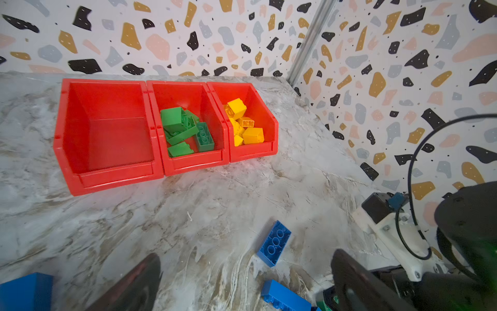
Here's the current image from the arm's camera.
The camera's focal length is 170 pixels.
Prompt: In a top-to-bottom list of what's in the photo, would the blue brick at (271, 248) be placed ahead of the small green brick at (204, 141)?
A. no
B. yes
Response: A

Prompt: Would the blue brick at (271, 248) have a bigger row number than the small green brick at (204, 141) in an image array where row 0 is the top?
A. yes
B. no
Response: A

